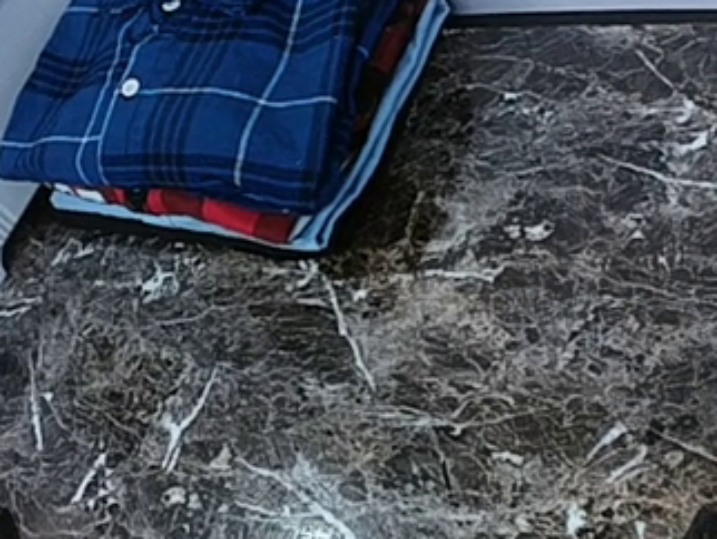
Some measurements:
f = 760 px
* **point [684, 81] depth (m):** 0.43
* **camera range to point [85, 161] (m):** 0.47
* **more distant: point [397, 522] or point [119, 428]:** point [119, 428]
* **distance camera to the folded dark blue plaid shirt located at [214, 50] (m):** 0.46
